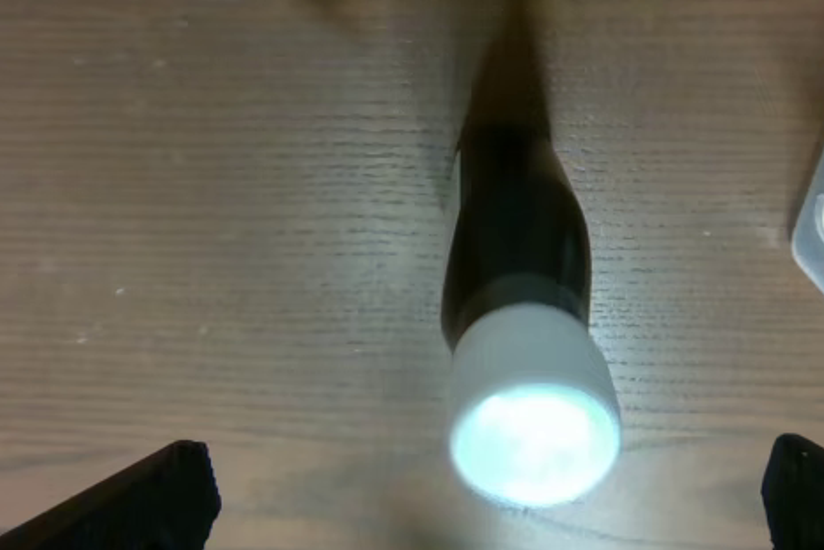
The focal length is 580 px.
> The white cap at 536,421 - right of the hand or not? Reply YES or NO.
YES.
